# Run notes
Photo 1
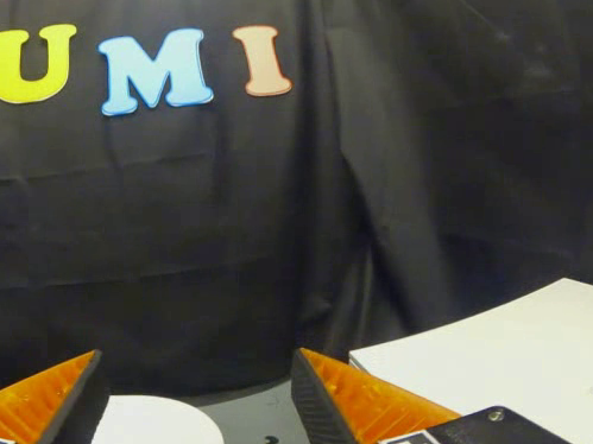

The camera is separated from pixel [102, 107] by 1028 mm.
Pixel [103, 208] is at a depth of 1022 mm.
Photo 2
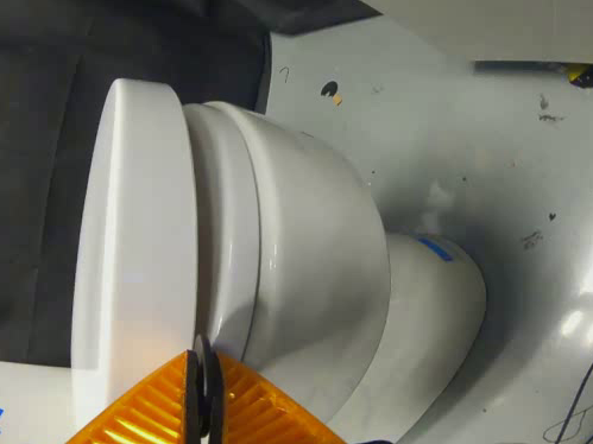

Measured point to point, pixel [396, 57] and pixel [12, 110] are 890 mm apart.
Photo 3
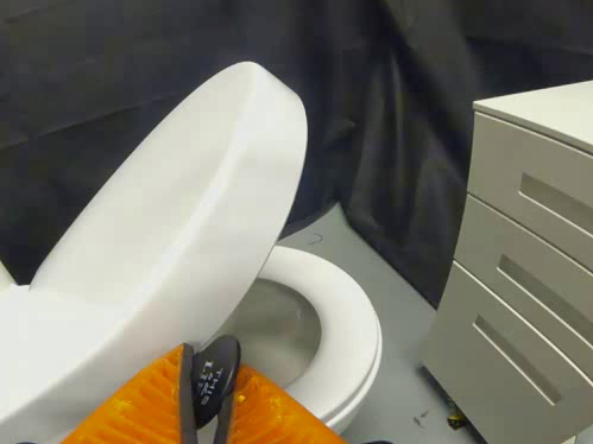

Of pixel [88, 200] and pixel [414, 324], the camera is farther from pixel [88, 200].
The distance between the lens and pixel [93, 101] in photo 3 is 828 mm.
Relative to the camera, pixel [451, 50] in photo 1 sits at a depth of 897 mm.
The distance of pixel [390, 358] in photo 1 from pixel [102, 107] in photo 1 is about 1085 mm.
